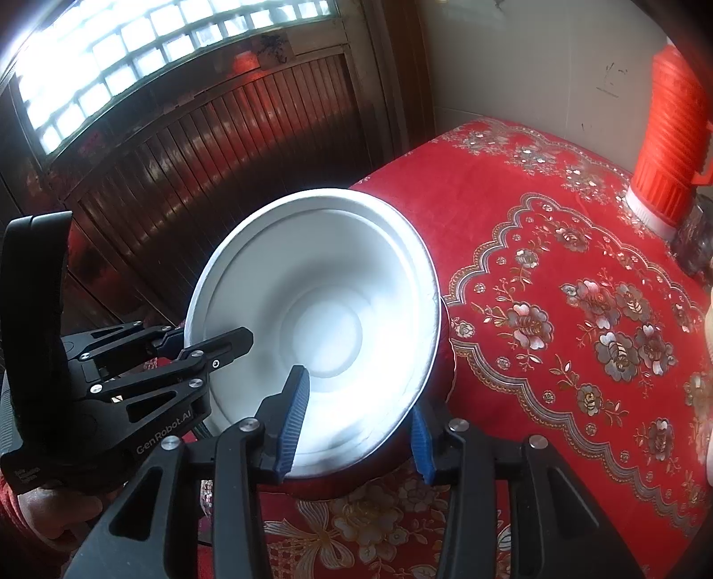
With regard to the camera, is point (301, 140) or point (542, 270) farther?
point (301, 140)

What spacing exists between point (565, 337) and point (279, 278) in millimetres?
239

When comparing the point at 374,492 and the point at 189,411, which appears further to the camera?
the point at 374,492

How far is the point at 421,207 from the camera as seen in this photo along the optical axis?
0.320 meters

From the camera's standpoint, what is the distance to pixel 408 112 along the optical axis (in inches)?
23.21

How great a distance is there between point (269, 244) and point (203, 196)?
37.3 cm

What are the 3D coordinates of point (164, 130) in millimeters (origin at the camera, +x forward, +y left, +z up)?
(303, 311, 281)

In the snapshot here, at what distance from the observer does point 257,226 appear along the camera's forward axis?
6.47 inches

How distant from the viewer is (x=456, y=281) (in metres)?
0.246

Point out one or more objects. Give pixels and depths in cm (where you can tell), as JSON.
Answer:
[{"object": "red flowered tablecloth", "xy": [557, 250], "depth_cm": 23.9}, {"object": "red dish", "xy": [446, 356]}]

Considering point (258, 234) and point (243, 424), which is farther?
point (258, 234)

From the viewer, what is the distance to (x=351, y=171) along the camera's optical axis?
2.079 ft

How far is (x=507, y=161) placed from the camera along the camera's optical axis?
358 millimetres

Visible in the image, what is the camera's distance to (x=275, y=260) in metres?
0.175

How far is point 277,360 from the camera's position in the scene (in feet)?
0.582

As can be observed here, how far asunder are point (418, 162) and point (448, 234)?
0.182 meters

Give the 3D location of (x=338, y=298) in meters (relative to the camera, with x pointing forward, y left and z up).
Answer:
(0.174, 0.010, 0.002)

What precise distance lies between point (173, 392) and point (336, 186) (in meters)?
0.623
